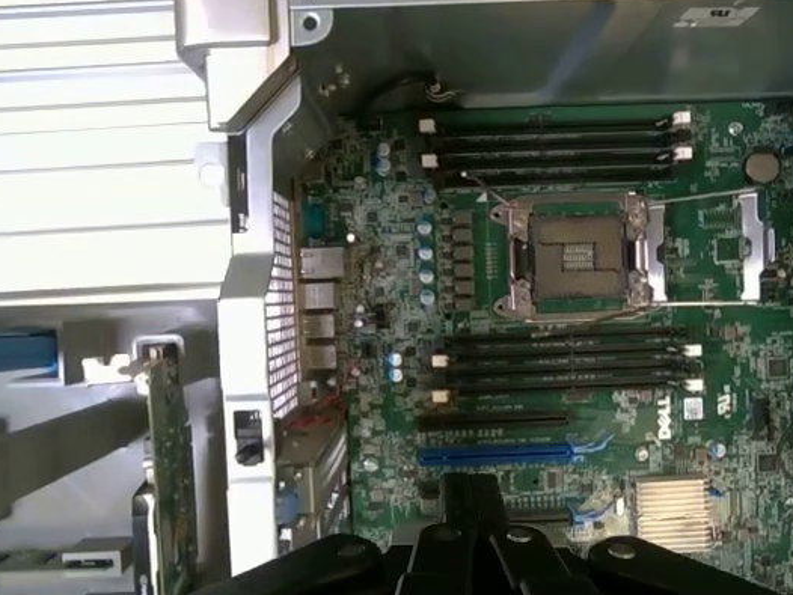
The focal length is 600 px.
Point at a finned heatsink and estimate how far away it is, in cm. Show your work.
Pixel: (670, 508)
Opposite edges: (635, 515), (710, 515)
Apparent size = 710 - 635 = 75 px
Physical size ~ 4.6 cm
Depth = focal length * physical size / apparent size = 600 * 4.6 / 75 = 36.8 cm
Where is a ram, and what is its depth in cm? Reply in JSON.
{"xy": [35, 559], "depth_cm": 36.4}
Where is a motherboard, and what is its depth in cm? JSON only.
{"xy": [394, 244], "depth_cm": 35.6}
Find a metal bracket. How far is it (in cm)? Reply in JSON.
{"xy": [145, 555], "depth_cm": 30.0}
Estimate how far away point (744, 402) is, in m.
0.357
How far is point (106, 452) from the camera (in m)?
0.346
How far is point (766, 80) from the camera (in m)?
0.324
